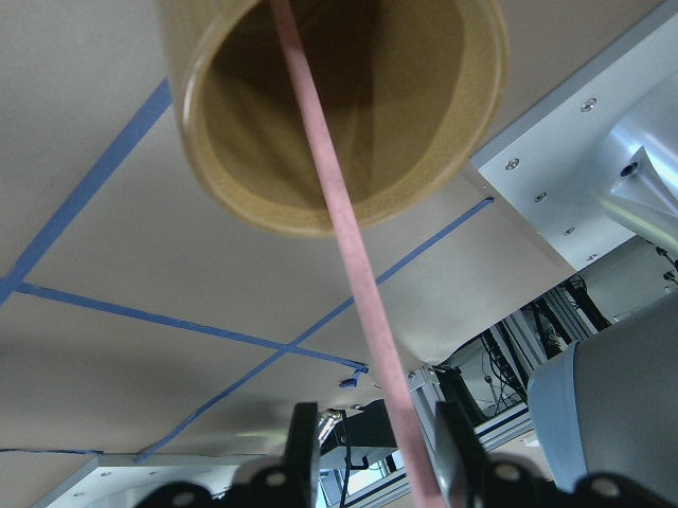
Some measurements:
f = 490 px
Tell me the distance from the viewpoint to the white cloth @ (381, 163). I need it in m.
not in the image
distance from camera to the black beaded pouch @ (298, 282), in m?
not in view
